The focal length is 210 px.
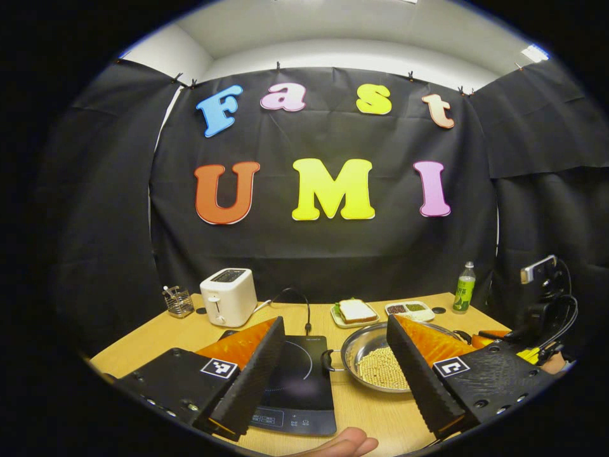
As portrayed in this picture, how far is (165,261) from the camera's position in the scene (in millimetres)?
786

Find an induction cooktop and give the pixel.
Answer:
[300,387]

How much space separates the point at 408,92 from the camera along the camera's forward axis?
0.783 metres

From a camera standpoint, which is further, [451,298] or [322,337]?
[451,298]

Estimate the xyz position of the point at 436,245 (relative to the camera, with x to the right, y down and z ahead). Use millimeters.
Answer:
(579, 84, 754)

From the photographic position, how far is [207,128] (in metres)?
0.796

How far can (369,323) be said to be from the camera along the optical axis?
1.618ft

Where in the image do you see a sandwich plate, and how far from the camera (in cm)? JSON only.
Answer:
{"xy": [354, 311], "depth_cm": 53.8}

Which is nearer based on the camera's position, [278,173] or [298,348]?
[298,348]

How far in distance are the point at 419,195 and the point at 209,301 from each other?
0.905m

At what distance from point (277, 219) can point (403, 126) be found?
77.8 cm

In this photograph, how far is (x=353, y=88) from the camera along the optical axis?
2.581 feet

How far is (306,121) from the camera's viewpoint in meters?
0.802

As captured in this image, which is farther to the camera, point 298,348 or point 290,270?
point 290,270

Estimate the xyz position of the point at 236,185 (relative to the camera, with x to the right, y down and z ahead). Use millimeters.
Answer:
(-295, -204, 814)

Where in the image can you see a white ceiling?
[341, 38]

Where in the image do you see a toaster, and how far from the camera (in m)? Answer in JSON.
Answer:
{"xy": [228, 296], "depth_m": 0.501}

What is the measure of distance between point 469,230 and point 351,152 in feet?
2.268

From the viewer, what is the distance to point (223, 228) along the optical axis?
807mm

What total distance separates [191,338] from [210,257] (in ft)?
1.465

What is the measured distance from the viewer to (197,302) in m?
0.658
